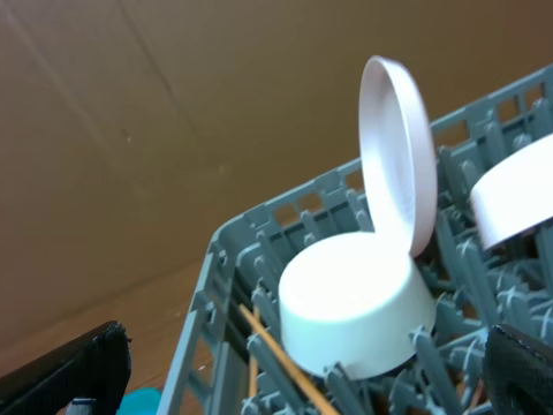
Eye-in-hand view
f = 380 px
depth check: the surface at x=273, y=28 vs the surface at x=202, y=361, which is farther the surface at x=273, y=28
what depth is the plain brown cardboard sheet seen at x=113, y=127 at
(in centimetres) ~60.3 cm
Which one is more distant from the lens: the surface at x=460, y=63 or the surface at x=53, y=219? the surface at x=53, y=219
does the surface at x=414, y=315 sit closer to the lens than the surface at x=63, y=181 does yes
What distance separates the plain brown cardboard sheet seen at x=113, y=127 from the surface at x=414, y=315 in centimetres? ~53.9 cm
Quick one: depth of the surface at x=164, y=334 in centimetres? ~52.3 cm
